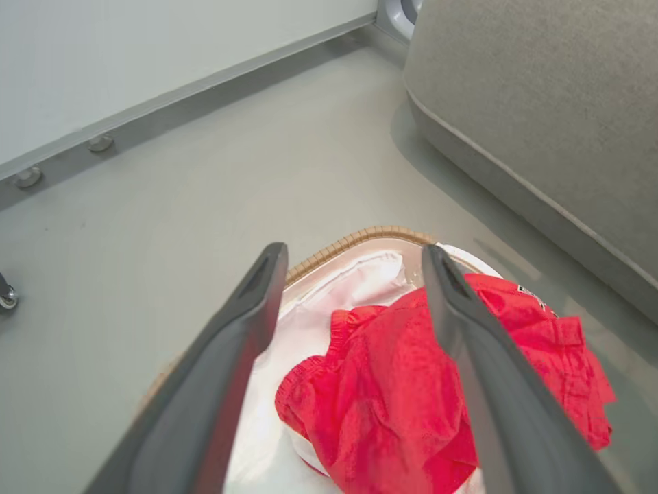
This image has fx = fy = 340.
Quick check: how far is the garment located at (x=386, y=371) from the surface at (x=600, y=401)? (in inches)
Best guess: 6.0in.
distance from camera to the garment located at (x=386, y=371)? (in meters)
I'd say 0.256m.
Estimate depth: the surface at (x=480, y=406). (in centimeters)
The camera is 6.7cm from the surface at (x=480, y=406).
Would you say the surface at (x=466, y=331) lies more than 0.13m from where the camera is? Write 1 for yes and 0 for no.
0
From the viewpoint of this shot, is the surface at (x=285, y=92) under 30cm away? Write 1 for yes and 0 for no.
0
